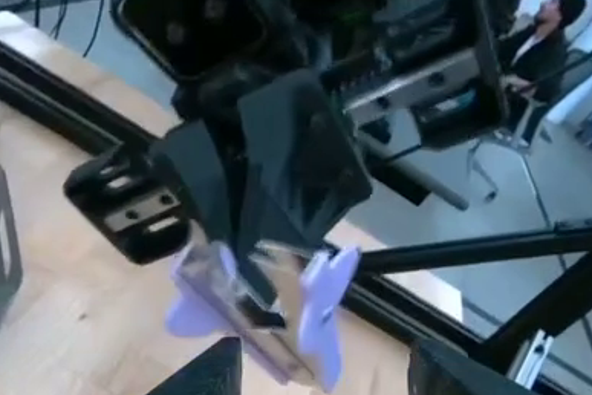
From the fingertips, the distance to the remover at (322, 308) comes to 17 millimetres.
